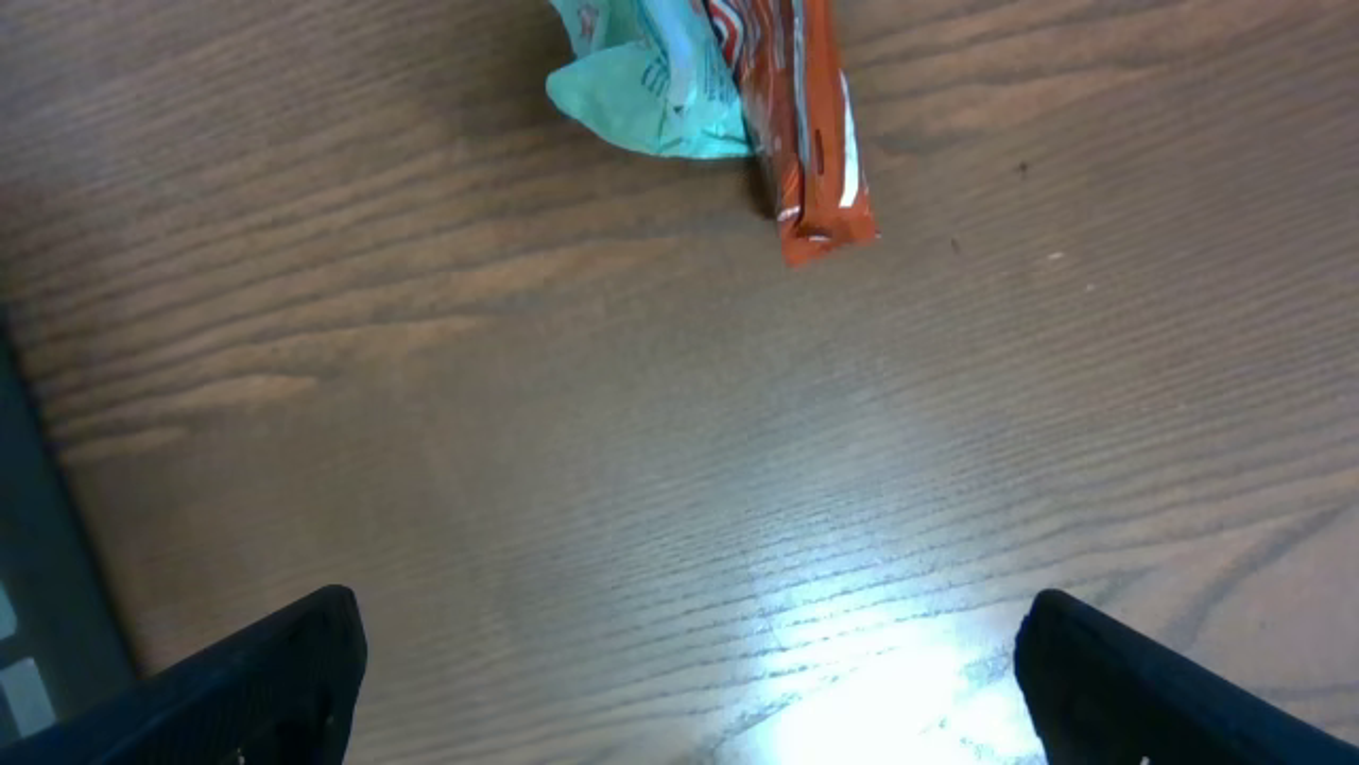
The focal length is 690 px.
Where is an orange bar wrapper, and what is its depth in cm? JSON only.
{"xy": [780, 94], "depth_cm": 23.3}
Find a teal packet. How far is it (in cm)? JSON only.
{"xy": [644, 88], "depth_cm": 22.4}
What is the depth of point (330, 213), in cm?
27.3
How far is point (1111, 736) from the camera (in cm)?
7.7
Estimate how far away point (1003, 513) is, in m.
0.268
